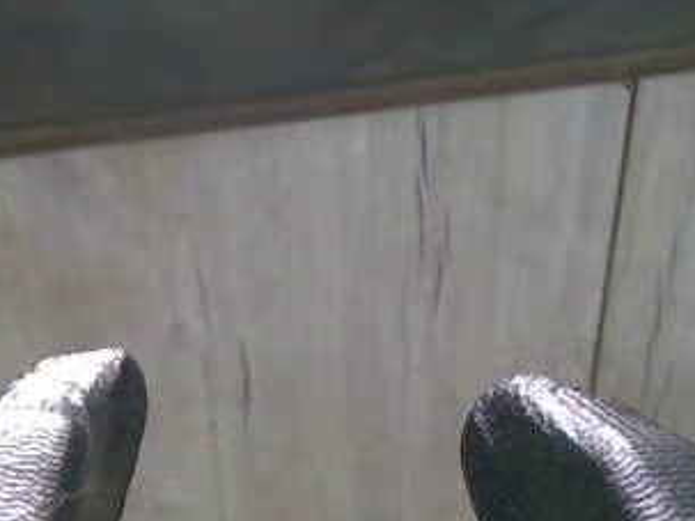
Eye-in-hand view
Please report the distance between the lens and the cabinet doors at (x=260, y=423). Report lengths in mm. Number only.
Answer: 560
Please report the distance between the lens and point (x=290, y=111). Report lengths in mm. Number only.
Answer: 454
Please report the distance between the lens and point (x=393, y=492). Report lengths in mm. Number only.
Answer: 609
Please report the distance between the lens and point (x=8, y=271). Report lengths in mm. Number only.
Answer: 477
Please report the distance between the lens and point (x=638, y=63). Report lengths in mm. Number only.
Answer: 476
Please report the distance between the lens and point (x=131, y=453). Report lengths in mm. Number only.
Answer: 95
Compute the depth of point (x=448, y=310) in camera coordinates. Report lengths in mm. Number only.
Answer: 540
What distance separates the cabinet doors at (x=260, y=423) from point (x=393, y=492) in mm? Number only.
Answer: 109
